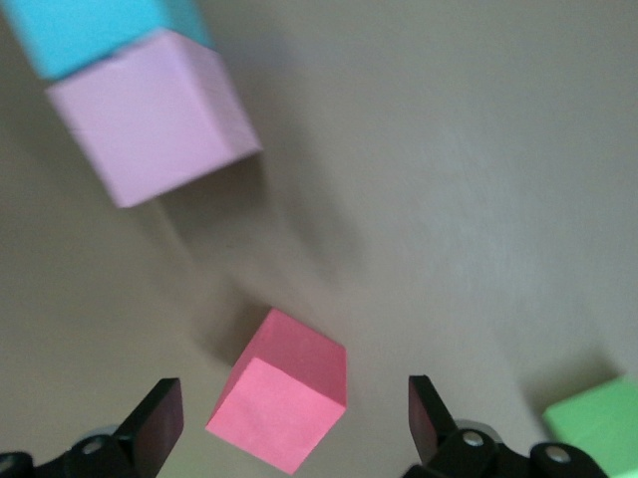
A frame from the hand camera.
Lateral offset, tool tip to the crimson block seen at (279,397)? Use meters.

0.011 m left

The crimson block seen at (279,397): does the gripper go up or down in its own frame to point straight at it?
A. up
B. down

B. down

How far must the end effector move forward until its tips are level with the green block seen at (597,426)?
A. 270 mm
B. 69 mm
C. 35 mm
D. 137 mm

B. 69 mm

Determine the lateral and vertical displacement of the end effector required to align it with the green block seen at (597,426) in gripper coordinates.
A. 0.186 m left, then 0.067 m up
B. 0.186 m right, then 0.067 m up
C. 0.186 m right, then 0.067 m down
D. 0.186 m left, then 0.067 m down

C. 0.186 m right, then 0.067 m down

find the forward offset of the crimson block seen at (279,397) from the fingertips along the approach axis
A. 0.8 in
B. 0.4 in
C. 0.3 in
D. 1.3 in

D. 1.3 in

